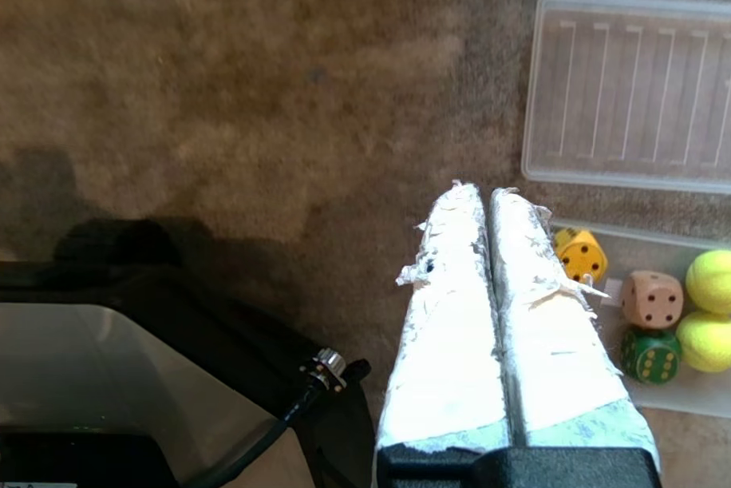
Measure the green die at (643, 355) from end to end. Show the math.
Actual size ≈ 6.1 cm
Edge pixels: (621, 353), (680, 359)
Apparent size = sqrt((680 - 621)^2 + (359 - 353)^2) = 59 px
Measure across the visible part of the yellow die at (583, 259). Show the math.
Actual size ≈ 6.0 cm
Edge pixels: (568, 228), (594, 281)
Apparent size = sqrt((594 - 568)^2 + (281 - 228)^2) = 59 px
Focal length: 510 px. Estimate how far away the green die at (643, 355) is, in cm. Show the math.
Depth = focal length * actual size / apparent size = 510 * 6.1 / 59 = 52.7 cm
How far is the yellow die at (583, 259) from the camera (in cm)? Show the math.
Depth = focal length * actual size / apparent size = 510 * 6.0 / 59 = 51.9 cm
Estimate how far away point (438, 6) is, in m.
0.513
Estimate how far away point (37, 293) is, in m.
0.335
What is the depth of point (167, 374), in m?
0.346
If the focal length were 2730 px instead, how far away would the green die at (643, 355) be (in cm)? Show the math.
Depth = focal length * actual size / apparent size = 2730 * 6.1 / 59 = 282.3 cm
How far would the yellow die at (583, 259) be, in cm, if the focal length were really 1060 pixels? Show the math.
Depth = focal length * actual size / apparent size = 1060 * 6.0 / 59 = 107.8 cm
